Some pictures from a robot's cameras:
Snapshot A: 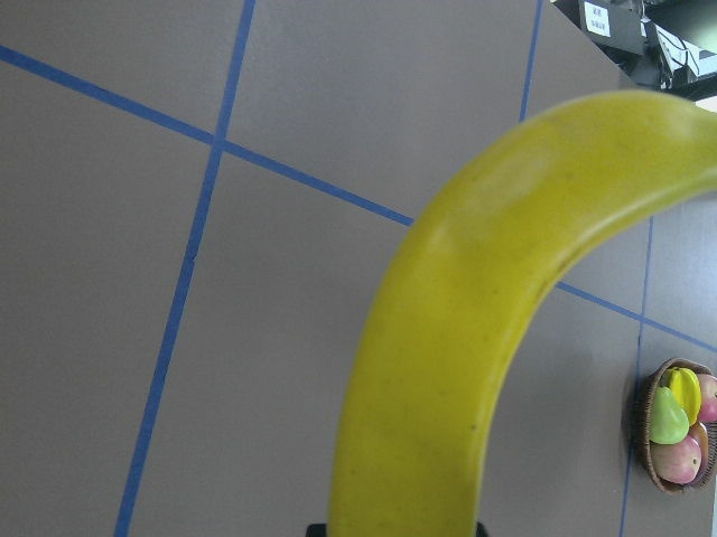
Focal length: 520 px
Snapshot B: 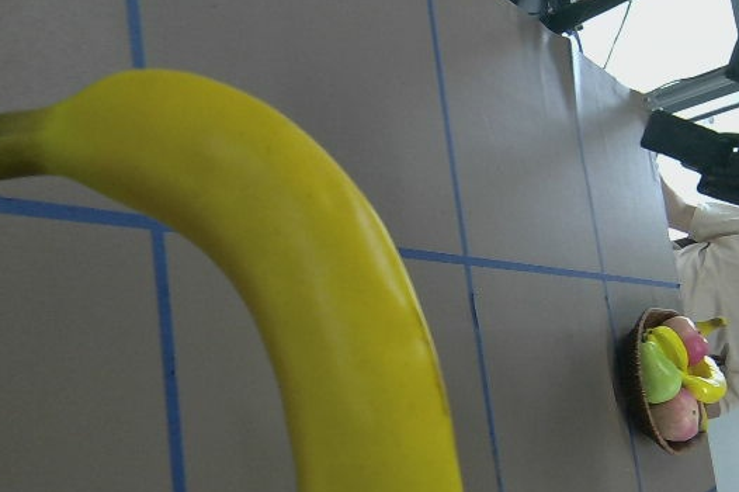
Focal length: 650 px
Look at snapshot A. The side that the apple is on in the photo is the right.
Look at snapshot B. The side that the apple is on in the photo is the right.
